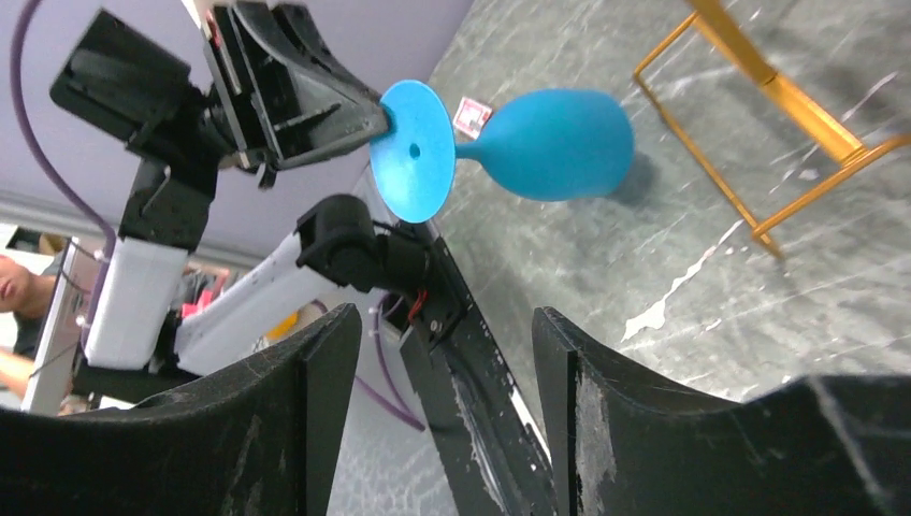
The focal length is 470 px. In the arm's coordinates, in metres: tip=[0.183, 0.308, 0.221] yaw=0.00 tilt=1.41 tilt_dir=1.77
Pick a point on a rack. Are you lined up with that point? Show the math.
Rack: pixel (796, 99)
Going straight down, the gripper lands at: (727, 388)
Gap right in the image ≈ 0.086 m
Gap up in the image ≈ 0.127 m
Image right, in the arm's axes = (cos(yaw), sin(yaw)) = (cos(0.00), sin(0.00)) = (1.000, 0.000)
Image up, in the arm's axes = (-sin(yaw), cos(yaw)) = (0.000, 1.000)
Move = gap right × image right + gap up × image up = 0.086 × (1.000, 0.000) + 0.127 × (0.000, 1.000) = (0.086, 0.127) m
Goal = tip + move = (0.183, 0.308) + (0.086, 0.127) = (0.269, 0.435) m
Length of the move = √(0.086² + 0.127²) = 0.153 m
Lined up (within 0.02 m)? 0.153 ≥ 0.02, so no
